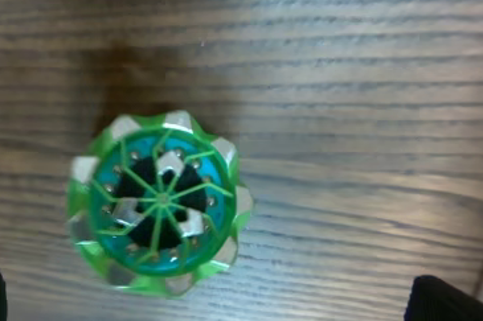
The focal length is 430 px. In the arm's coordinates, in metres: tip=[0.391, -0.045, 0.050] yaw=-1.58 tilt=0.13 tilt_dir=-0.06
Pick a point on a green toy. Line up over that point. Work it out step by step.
Green toy: at (159, 200)
Spot straight below the gripper: (205, 233)
Error right in the image ≈ -0.013 m
Error up in the image ≈ 0.010 m
Image right, in the arm's axes = (cos(yaw), sin(yaw)) = (cos(-1.58), sin(-1.58)) = (-0.009, -1.000)
Image up, in the arm's axes = (-sin(yaw), cos(yaw)) = (1.000, -0.009)
Move = error right · image right + error up · image up = -0.013 · (-0.009, -1.000) + 0.010 · (1.000, -0.009) = (0.010, 0.013) m
Goal = tip + move = (0.391, -0.045) + (0.010, 0.013) = (0.401, -0.032) m
Length of the move = √(0.010² + 0.013²) = 0.016 m
Already lined up (within 0.02 m)? 0.016 < 0.02, so yes
